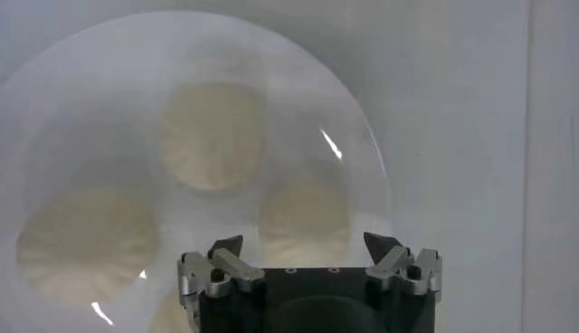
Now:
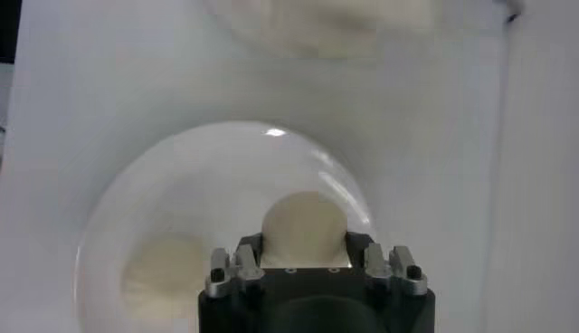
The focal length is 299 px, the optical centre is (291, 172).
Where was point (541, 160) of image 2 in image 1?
out of view
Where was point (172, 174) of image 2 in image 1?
[87, 93]
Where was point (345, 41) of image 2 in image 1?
out of view
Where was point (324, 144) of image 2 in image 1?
[307, 47]
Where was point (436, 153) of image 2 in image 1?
[458, 55]
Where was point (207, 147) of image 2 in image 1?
[133, 49]
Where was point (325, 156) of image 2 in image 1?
[308, 55]
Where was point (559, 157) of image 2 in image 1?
out of view
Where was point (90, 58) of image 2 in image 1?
out of view
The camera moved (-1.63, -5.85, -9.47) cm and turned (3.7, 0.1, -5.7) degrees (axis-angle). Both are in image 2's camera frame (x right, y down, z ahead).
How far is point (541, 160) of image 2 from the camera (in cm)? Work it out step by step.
In image 1: out of view, so can't triangulate
Depth ≈ 41.0 cm
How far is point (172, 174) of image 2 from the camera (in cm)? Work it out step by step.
In image 1: (87, 93)
Lens distortion: small
Without the rotation = (87, 93) rotated by (-3.7, -0.1, 5.7) degrees = (97, 94)
Parallax in y = 94 - 174 = -80 px
Pixels from centre = 94 - 172 = -78 px
Depth = (focal length · move down - pixels from centre · move ahead) / parallax = (299 · (-5.85) - (-78) · (-9.47)) / (-80) = (-1749.15 - 738.66) / (-80) = -2487.81 / (-80) = 31.1 cm
